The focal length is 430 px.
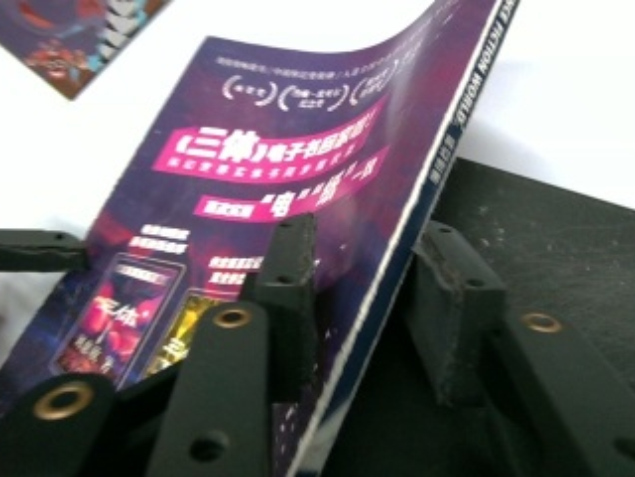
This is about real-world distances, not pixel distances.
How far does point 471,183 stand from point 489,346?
0.210 ft

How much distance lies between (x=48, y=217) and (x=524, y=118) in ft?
0.818

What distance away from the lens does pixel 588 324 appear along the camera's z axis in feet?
0.326

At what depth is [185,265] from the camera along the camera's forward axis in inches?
7.15

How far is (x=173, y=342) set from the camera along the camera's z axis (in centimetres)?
16.8

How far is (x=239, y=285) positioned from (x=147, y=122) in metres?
0.135

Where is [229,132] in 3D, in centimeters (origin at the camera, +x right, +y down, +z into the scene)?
(-4.1, -5.0, 20.2)

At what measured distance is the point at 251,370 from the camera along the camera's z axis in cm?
6.0

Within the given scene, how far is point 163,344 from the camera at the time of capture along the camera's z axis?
0.169 metres

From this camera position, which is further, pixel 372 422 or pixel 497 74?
pixel 497 74

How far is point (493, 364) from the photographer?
7.0cm

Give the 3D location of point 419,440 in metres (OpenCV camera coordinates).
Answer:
(0.025, 0.048, 0.102)

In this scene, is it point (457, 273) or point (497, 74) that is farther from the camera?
point (497, 74)

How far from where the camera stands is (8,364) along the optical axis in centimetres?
19.6

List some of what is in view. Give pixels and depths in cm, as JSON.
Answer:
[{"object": "black book", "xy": [622, 269], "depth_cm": 10.2}]

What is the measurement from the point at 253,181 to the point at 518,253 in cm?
11.4

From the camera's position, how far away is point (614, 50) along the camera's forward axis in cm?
16.7

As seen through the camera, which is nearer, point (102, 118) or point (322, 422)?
point (322, 422)
